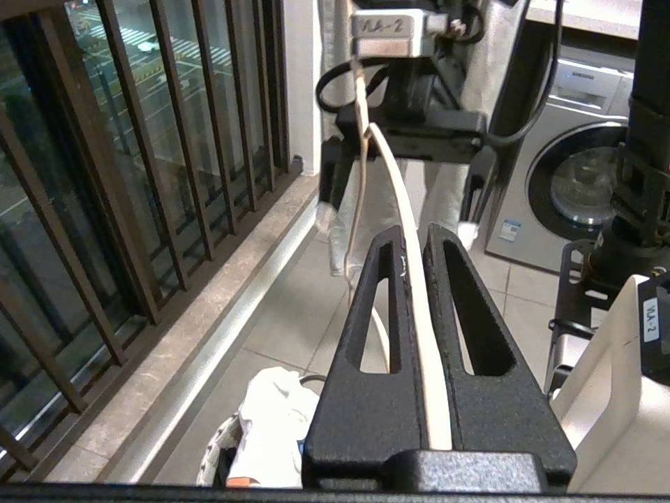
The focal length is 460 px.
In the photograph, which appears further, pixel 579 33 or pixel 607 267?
pixel 579 33

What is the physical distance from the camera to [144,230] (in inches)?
44.12

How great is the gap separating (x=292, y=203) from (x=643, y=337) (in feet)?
4.73

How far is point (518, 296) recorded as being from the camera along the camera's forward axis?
173.2 cm

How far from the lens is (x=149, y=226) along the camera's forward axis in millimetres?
1132

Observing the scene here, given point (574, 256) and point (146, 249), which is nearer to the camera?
point (574, 256)

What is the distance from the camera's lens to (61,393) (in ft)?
3.34

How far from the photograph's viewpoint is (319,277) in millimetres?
1777

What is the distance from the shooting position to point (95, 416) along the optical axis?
1.07 meters

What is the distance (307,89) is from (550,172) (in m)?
0.89

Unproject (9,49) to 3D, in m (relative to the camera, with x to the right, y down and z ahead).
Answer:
(-0.492, -0.306, 0.735)

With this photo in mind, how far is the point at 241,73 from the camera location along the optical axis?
1277 mm

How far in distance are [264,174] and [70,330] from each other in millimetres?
781

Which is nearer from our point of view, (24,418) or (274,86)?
(24,418)

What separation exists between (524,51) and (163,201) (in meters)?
1.18

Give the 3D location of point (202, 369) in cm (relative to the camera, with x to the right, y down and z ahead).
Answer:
(-38.4, 34.4, 134.8)

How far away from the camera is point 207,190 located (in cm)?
129.8

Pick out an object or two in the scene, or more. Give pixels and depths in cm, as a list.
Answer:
- washing machine [576, 188]: 157.9 cm
